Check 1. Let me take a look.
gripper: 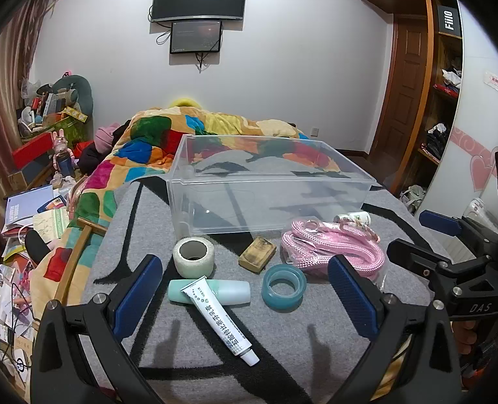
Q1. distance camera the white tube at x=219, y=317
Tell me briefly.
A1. Estimated at 0.128 m.

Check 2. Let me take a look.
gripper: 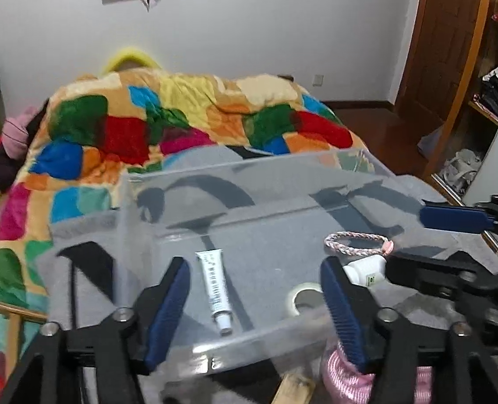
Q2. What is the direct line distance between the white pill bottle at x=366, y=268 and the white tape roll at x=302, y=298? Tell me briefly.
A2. That's roughly 0.062 m.

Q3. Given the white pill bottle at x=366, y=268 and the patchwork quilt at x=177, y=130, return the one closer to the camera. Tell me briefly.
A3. The white pill bottle is nearer the lens.

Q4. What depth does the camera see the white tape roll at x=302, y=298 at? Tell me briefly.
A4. Approximately 0.201 m.

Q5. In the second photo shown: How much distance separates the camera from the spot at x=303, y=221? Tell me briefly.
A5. It's roughly 0.295 m from the lens.

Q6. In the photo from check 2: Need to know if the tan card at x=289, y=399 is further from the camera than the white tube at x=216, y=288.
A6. Nope.

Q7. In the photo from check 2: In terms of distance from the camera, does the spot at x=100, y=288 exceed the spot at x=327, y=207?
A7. Nope.

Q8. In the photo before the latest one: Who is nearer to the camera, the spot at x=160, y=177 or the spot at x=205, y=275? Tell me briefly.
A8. The spot at x=205, y=275 is in front.

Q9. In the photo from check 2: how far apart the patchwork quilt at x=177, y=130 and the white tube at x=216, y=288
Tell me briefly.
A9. Just about 0.562 m.

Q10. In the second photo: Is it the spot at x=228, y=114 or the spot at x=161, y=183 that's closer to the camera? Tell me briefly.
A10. The spot at x=161, y=183 is in front.

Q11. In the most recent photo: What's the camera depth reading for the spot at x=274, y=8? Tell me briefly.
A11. It's 1.370 m away.

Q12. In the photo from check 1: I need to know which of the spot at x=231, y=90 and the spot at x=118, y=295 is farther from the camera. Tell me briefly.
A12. The spot at x=231, y=90, it's more distant.

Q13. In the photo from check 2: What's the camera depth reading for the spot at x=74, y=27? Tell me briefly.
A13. Close to 1.028 m.

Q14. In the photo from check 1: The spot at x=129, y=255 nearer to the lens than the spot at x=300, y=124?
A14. Yep.

